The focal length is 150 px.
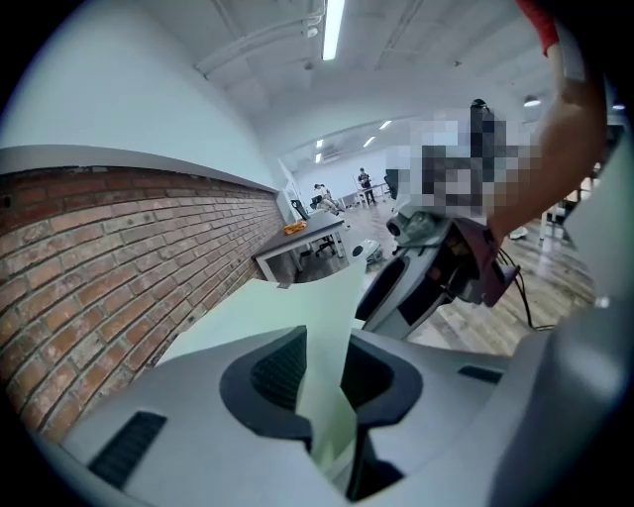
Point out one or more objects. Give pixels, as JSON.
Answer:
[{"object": "cover", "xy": [287, 316]}]

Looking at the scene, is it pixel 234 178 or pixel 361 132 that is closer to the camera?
pixel 234 178

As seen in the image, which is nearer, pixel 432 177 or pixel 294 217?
pixel 432 177

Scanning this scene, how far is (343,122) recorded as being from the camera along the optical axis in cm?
234.7

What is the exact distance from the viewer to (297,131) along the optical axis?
94.28 inches

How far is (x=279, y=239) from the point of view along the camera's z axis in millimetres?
1434

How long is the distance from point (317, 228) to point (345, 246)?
269mm

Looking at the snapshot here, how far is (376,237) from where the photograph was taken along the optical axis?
257.8 centimetres

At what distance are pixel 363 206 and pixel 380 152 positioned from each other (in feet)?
7.089

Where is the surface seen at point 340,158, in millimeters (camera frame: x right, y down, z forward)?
(880, -3441, 4839)

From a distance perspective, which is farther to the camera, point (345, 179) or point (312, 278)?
point (345, 179)

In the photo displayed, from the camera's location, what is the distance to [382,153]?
468.2 cm

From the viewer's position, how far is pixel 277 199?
9.606 ft

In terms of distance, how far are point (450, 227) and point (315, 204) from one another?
4.311 meters

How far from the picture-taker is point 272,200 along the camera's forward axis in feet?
8.628

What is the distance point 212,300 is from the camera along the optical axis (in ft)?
2.179

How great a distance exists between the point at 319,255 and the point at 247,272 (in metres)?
1.999

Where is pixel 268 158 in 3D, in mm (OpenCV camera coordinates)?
(-920, -1863, 2569)
